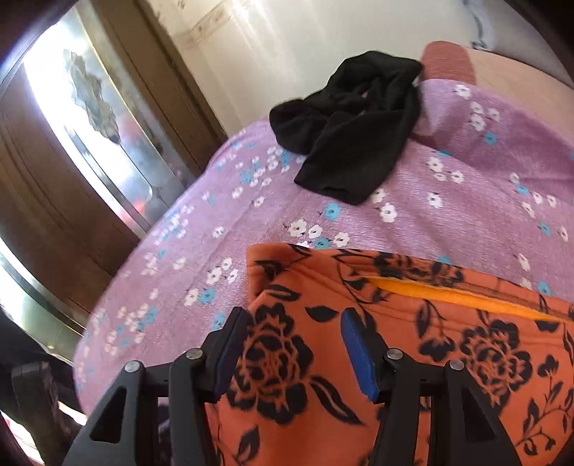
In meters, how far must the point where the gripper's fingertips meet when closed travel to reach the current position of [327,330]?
0.03

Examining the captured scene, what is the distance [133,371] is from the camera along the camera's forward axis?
2.20 inches

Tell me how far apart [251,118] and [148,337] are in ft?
3.12

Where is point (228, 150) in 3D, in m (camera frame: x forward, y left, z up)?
(0.521, 0.164, 0.271)

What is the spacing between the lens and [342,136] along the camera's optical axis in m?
0.26

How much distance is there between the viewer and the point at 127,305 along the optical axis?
0.28 m

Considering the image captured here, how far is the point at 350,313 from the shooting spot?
0.10 meters

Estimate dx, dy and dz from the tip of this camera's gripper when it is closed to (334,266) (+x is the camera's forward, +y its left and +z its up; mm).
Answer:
(30, -31, 27)

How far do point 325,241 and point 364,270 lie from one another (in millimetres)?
76

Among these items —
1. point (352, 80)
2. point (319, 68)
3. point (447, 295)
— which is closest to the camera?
point (447, 295)

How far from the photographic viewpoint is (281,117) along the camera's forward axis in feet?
1.00

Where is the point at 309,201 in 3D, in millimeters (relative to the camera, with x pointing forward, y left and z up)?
(273, -23, 64)

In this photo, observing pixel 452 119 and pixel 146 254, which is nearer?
pixel 452 119

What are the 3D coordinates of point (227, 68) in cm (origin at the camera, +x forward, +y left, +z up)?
(65.6, 26.7, 77.7)

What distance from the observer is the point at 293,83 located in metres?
0.61

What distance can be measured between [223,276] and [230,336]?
16.8cm

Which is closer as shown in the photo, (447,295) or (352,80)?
(447,295)

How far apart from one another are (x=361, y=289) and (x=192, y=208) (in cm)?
37.2

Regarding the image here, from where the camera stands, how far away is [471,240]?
158 millimetres

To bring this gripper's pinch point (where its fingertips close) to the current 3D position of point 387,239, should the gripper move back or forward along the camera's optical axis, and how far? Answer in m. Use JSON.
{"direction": "forward", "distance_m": 0.071}

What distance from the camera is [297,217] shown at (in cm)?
26.3

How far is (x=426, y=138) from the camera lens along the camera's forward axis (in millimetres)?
257

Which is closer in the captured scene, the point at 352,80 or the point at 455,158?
the point at 455,158

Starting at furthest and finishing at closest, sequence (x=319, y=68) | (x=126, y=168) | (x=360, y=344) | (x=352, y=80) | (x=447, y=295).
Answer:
(x=126, y=168), (x=319, y=68), (x=352, y=80), (x=447, y=295), (x=360, y=344)

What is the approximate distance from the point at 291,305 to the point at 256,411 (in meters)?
0.07

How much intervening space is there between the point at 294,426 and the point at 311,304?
8.2 centimetres

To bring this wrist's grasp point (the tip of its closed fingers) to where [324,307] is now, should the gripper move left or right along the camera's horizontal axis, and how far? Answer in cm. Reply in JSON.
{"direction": "right", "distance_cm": 2.2}
